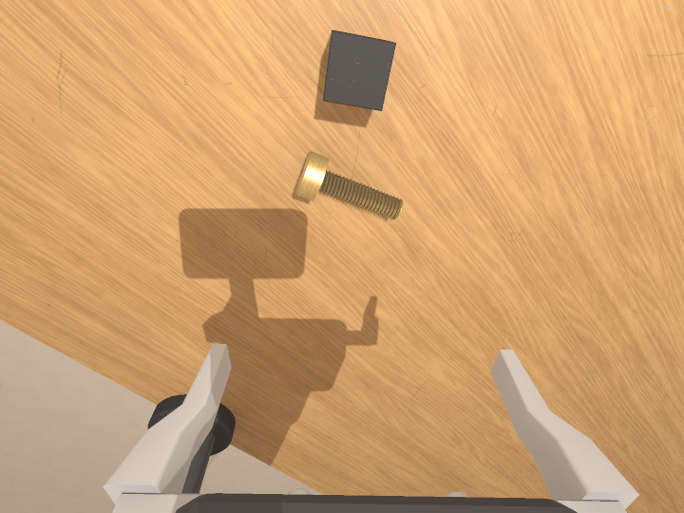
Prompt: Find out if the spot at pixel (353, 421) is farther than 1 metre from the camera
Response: No.

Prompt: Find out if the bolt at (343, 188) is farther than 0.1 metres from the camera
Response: Yes.

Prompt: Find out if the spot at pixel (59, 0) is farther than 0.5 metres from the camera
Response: No.

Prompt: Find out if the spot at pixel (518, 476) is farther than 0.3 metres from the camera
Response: Yes.

